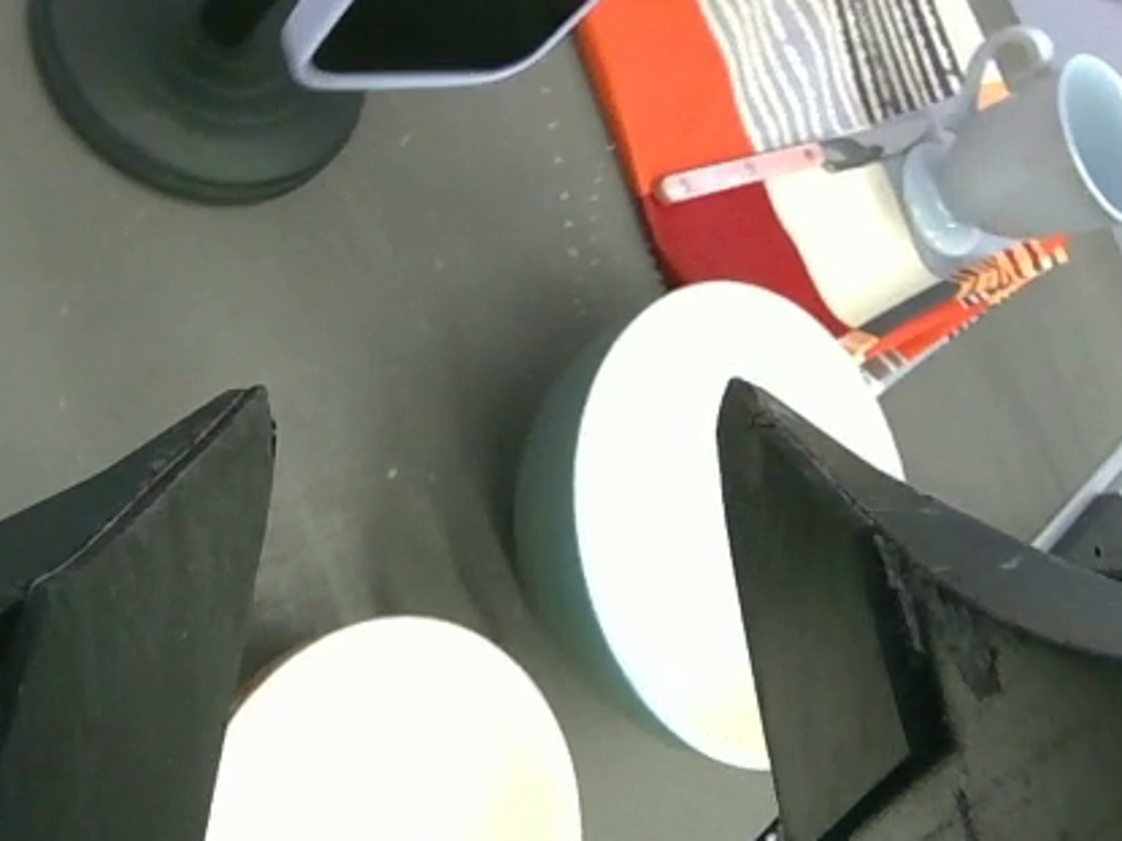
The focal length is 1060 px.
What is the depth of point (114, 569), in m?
0.09
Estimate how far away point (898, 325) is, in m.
0.51
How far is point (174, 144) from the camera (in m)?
0.33
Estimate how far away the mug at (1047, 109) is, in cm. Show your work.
True span ≈ 9.5 cm
Edges: (1047, 39), (1047, 233)
Span in pixels = 233 − 39 = 194 px
Depth = focal length × true span / span in pixels = 1060 × 9.5 / 194 = 51.9 cm
